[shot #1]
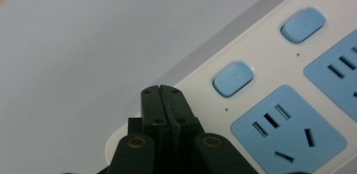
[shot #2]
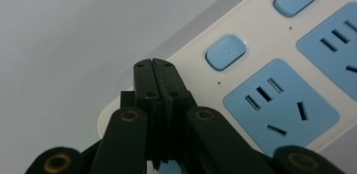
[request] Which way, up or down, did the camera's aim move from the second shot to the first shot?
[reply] up
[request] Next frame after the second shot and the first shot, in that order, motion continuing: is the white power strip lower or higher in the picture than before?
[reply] lower
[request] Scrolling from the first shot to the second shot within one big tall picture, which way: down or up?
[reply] down
